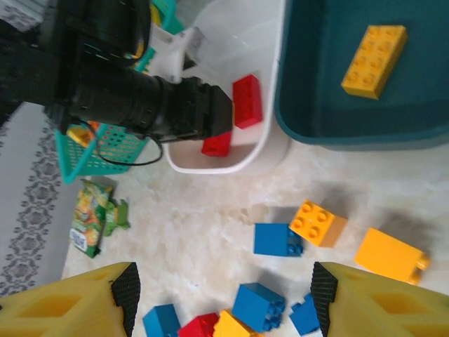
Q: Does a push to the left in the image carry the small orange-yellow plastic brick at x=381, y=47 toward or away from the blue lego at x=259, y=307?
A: toward
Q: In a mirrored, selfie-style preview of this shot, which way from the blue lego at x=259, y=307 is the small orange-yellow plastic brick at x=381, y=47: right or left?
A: left
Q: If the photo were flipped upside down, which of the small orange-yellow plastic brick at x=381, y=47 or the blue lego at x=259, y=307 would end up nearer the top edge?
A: the blue lego
